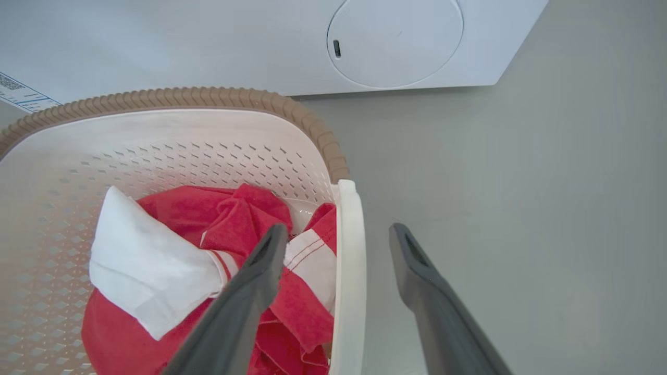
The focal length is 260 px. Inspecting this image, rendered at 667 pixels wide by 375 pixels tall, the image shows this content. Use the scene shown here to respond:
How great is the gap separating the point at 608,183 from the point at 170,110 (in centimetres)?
38.2

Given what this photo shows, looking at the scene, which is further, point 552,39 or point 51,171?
point 552,39

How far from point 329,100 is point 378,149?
0.279ft

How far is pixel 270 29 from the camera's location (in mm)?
183

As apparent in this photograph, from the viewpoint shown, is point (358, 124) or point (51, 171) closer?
point (51, 171)

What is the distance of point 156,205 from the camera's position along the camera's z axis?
0.225 meters

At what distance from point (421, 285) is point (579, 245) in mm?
255

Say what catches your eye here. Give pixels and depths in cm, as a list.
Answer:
- washer [396,42]: 19.1 cm

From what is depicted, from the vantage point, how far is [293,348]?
0.182 m

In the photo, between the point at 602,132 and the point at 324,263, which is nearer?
the point at 324,263

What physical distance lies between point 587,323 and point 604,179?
136 mm

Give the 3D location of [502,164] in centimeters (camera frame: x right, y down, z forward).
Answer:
(17.2, -2.3, 25.7)

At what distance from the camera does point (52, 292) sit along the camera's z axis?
0.207 meters

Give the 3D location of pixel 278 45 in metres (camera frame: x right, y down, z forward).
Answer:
(-0.043, -0.110, 0.197)

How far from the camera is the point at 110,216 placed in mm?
186

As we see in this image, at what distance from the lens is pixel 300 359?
181 millimetres

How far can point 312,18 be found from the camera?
0.567 ft

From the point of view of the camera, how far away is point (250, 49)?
0.203 meters
